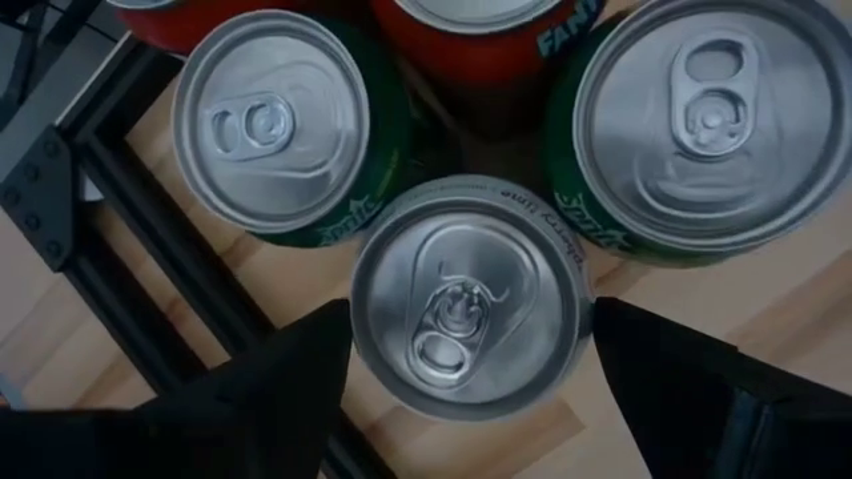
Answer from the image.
Prompt: Cutting away the image from the top down, is the red can located at [483, 45] gone before the green can located at [297, 124]?
Response: Yes

Prompt: With y measured upward from the image's bottom edge, which of the green can located at [297, 124] or the red can located at [483, 45] comes first when sorting by y ascending?
Response: The green can

Prompt: Which side of the silver-white can located at [471, 292], right or left as the camera sees it, would you poke so that it slides farther from the green can located at [297, 124]?
Response: Left

Prompt: If the green can located at [297, 124] and the red can located at [483, 45] got mixed up and traded places, where would the red can located at [483, 45] sit relative to the green can located at [297, 124] afterward, right or left?
Response: Left

